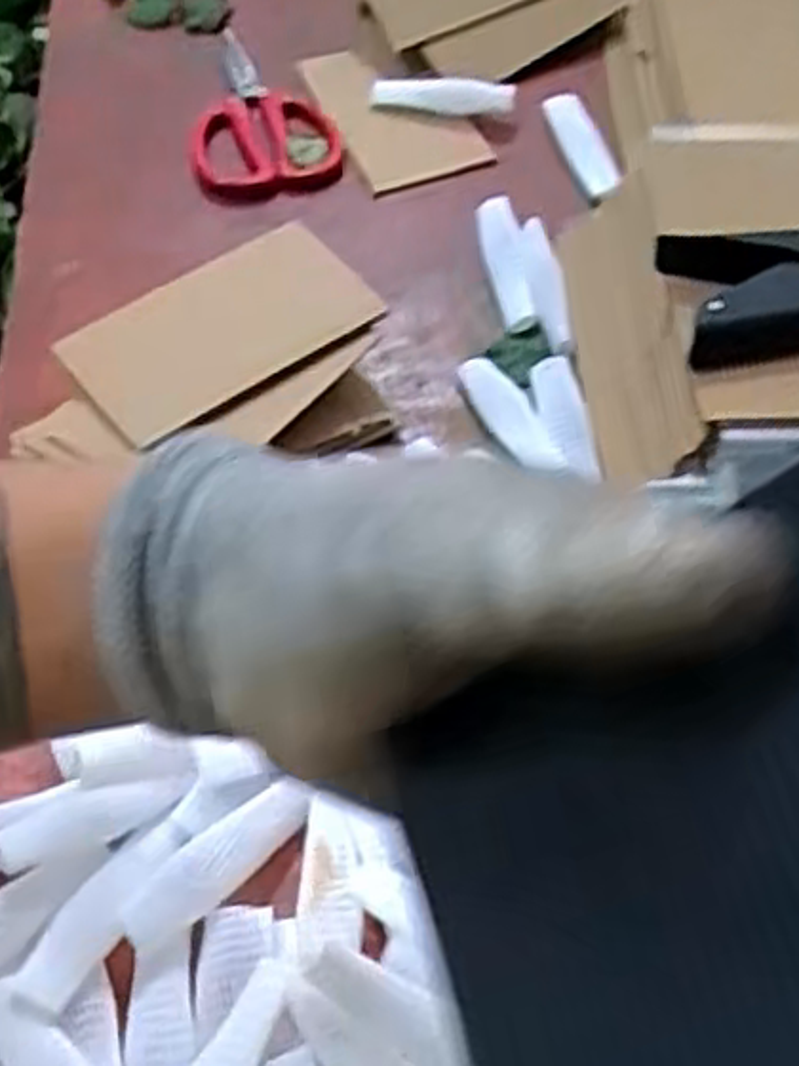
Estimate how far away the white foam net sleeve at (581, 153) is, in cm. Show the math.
Opposite edges: (557, 94), (607, 195)
Actual size parallel to the image plane ~ 6.7 cm
Size in pixels = sqrt((607 - 557)**2 + (195 - 94)**2) = 113 px
Focal length ~ 1220 px
Depth = focal length * actual size / size in pixels = 1220 * 6.7 / 113 = 72.3 cm
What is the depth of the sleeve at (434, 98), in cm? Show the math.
Opposite edges: (368, 97), (515, 97)
Actual size parallel to the image plane ~ 9.0 cm
Size in pixels = 515 - 368 = 147 px
Depth = focal length * actual size / size in pixels = 1220 * 9.0 / 147 = 74.7 cm
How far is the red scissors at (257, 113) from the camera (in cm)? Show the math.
Opposite edges: (229, 27), (229, 198)
Actual size parallel to the image plane ~ 10.2 cm
Size in pixels = 198 - 27 = 171 px
Depth = focal length * actual size / size in pixels = 1220 * 10.2 / 171 = 72.8 cm
